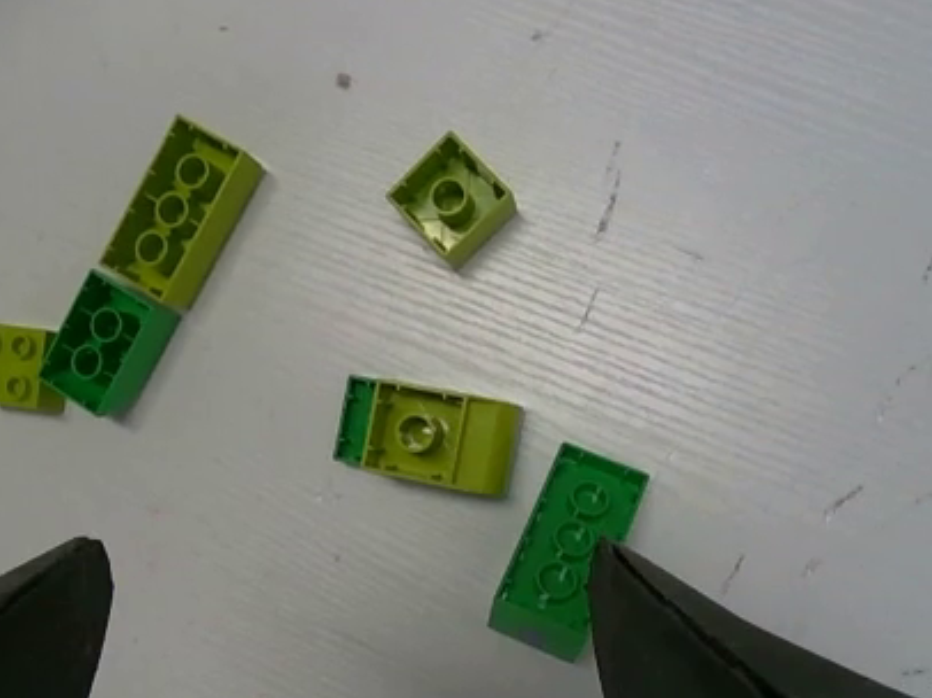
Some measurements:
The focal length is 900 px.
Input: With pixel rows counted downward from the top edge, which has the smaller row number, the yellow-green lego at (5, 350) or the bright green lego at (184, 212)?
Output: the bright green lego
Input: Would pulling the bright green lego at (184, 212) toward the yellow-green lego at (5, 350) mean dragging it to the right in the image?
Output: no
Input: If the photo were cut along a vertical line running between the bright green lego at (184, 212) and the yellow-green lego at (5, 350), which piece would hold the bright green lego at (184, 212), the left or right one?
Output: right
